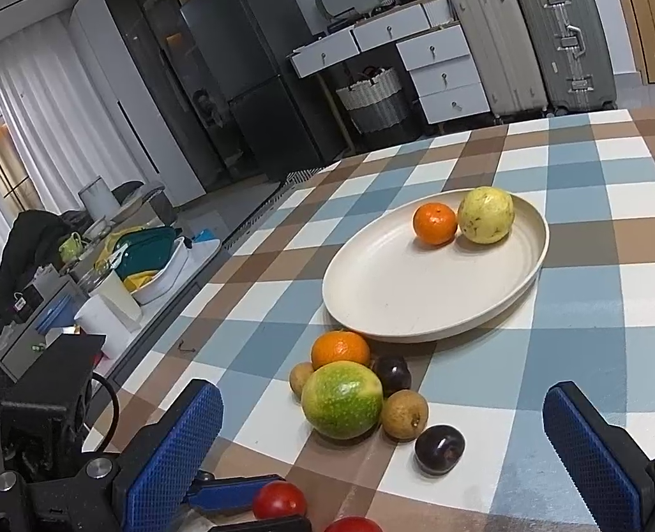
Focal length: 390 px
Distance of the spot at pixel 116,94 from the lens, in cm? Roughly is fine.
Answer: 341 centimetres
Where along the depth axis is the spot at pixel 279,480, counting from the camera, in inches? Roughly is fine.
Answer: 9 inches
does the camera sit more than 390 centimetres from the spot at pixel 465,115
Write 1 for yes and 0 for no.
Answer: 0
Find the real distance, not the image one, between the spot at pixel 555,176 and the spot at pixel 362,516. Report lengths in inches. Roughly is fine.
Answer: 16 inches
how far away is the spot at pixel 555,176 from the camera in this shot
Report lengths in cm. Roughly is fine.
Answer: 39 centimetres
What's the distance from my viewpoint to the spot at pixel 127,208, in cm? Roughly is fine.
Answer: 160 centimetres
